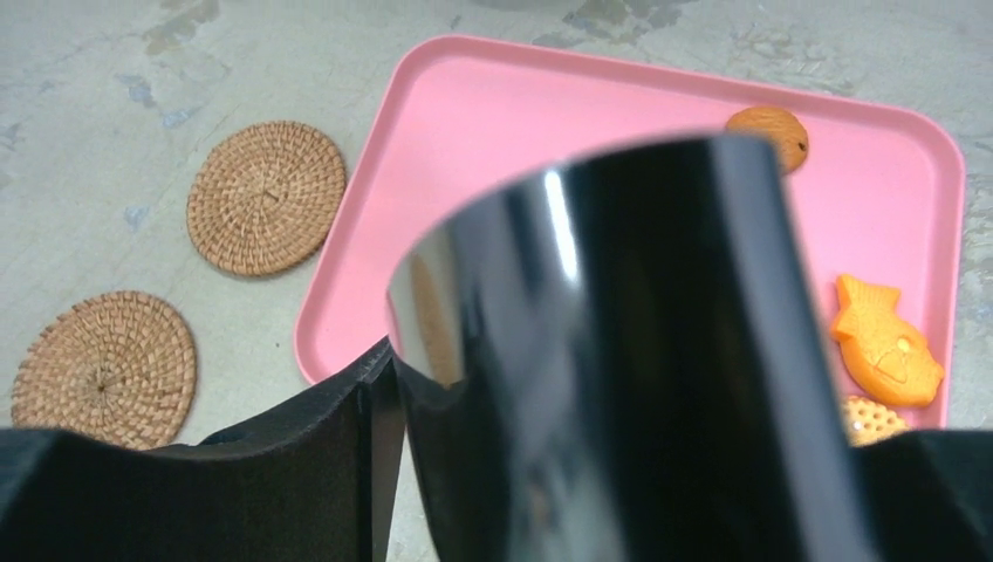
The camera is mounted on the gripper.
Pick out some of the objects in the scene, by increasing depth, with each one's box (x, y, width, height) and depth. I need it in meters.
- brown round cookie: [842, 396, 68, 50]; 0.221 m
- orange fish toy: [830, 274, 115, 132]; 0.223 m
- pink tray: [295, 36, 670, 347]; 0.259 m
- brown round cookie: [726, 107, 83, 67]; 0.267 m
- round woven coaster: [12, 292, 185, 158]; 0.279 m
- round woven coaster: [187, 122, 158, 154]; 0.297 m

